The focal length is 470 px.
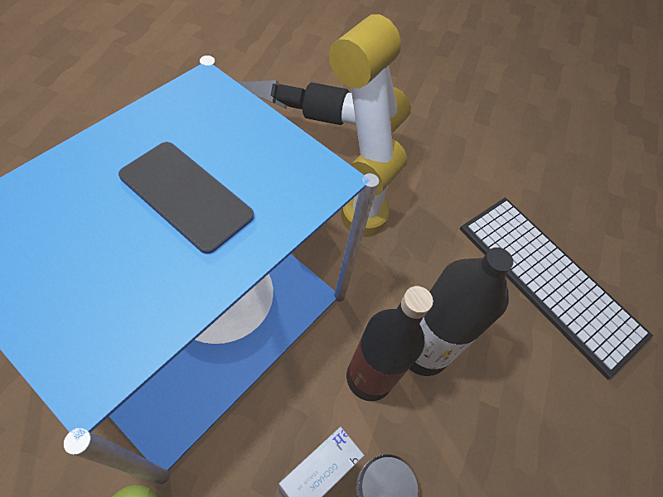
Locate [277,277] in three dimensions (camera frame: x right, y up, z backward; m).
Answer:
(-0.094, -0.051, -0.810)

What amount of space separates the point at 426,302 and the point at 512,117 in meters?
0.78

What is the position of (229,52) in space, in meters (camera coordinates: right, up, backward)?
(-0.243, 0.466, -1.106)

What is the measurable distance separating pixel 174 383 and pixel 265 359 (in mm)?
140

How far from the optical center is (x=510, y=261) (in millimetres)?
510

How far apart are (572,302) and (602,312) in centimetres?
5.4

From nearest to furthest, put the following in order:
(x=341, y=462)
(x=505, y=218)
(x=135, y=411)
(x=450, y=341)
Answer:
(x=341, y=462)
(x=450, y=341)
(x=135, y=411)
(x=505, y=218)

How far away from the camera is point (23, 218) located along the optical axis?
0.47 meters

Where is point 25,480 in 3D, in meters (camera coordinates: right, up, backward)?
(-0.412, -0.313, -0.626)

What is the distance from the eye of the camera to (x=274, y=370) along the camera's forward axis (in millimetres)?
735

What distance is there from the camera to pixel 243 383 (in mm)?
714

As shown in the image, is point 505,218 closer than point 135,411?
No

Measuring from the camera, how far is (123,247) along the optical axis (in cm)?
46.2

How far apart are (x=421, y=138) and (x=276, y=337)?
0.55 meters

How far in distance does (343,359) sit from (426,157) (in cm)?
48.2

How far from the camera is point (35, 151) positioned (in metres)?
0.90

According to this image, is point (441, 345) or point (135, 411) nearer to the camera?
point (441, 345)

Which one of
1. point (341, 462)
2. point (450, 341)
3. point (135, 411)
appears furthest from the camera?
point (135, 411)

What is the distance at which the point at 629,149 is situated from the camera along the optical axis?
3.520ft

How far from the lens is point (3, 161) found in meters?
0.89

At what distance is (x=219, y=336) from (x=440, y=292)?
1.176 ft

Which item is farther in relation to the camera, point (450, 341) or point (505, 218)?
point (505, 218)

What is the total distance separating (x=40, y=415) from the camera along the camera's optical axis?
669mm
